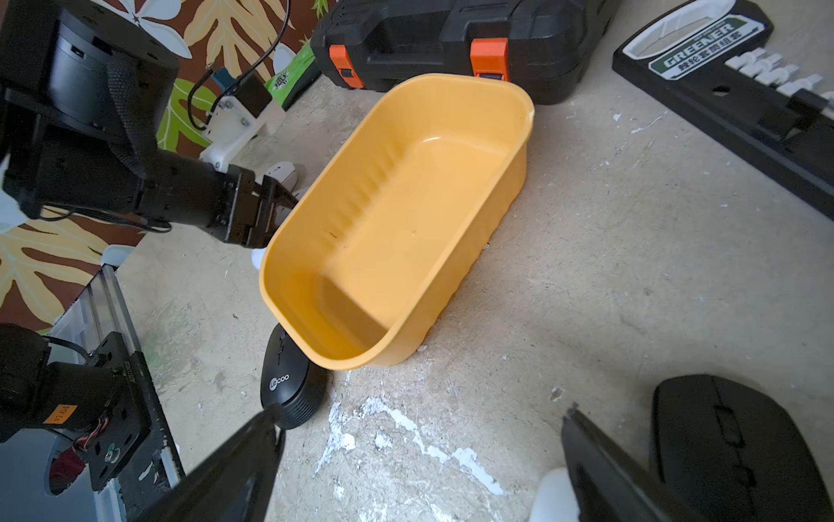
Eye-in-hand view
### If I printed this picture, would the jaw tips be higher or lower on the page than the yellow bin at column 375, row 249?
Lower

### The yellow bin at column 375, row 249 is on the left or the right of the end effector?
Left

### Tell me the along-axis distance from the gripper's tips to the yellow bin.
21.4 cm

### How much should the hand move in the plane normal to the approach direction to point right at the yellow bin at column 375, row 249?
Left 4.3 cm, down 3.8 cm

